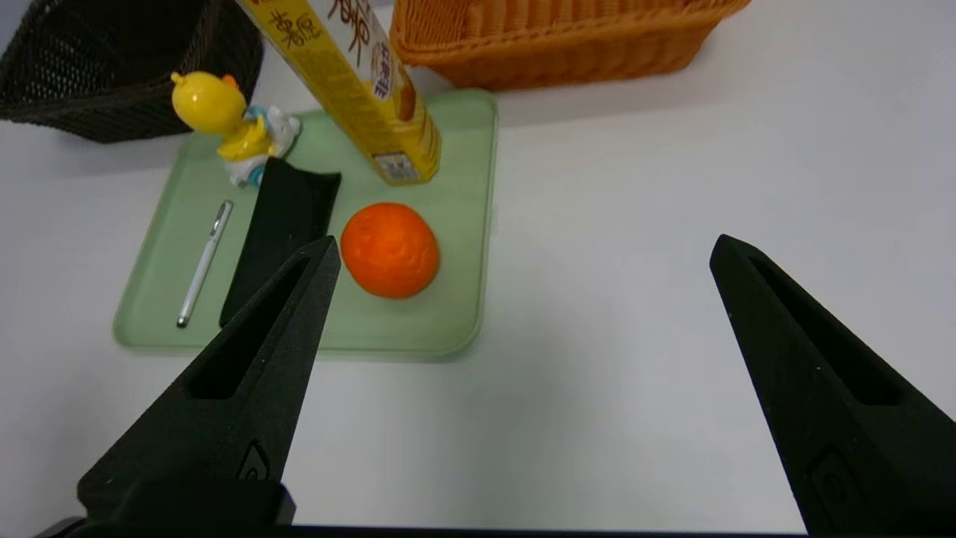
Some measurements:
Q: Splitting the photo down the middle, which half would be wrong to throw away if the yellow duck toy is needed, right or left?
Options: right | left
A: left
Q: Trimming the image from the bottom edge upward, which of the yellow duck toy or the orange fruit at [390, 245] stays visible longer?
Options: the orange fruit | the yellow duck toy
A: the yellow duck toy
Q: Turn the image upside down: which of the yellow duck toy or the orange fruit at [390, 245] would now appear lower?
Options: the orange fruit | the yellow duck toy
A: the yellow duck toy
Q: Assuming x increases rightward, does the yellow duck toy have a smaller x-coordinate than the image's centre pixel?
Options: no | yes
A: yes
